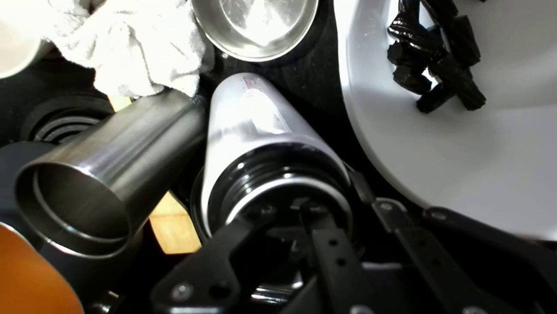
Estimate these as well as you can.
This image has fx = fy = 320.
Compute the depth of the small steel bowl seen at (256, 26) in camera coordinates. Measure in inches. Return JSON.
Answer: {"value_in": 11.9}
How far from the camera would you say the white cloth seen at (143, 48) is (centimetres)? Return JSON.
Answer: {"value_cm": 26.6}
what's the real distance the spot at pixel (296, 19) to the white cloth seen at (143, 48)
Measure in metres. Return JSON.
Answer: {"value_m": 0.137}
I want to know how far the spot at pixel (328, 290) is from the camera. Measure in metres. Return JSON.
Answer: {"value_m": 0.078}
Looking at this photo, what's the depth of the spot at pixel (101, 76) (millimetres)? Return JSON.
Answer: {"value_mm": 275}
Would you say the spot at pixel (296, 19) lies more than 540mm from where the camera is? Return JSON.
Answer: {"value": false}
